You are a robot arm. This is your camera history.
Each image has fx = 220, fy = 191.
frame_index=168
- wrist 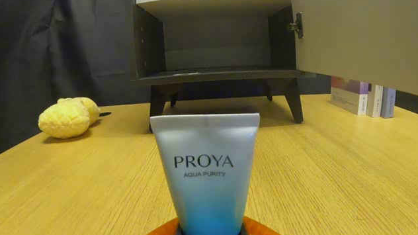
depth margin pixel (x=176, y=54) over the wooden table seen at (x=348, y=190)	45 cm
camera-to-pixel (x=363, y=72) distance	21 cm
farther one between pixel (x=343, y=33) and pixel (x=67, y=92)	Pixel (x=67, y=92)
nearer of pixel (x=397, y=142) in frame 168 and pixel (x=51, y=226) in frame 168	Pixel (x=51, y=226) in frame 168
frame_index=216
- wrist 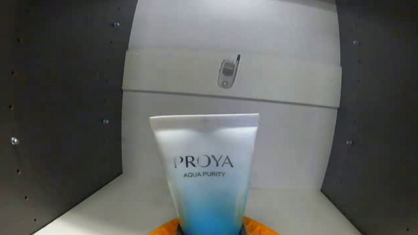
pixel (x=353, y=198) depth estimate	22 cm
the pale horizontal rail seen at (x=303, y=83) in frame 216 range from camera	30 cm
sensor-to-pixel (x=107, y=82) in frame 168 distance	84 cm
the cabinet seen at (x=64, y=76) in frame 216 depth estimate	19 cm
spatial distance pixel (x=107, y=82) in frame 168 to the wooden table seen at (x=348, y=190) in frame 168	91 cm
